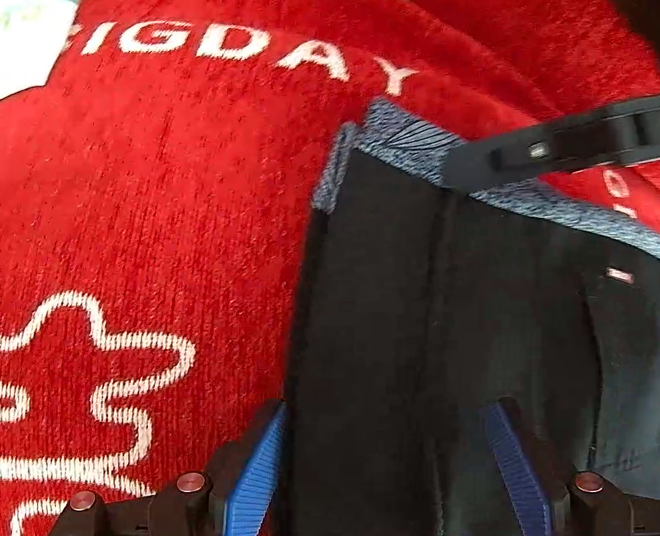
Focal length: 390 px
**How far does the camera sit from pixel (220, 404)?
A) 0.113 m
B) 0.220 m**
A

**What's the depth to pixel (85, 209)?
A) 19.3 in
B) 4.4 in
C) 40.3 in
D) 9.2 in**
B

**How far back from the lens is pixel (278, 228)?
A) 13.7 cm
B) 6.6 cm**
A

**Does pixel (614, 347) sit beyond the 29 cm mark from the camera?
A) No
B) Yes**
A

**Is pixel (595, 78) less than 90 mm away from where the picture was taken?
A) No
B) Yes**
A

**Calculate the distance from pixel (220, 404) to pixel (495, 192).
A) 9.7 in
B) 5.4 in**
B

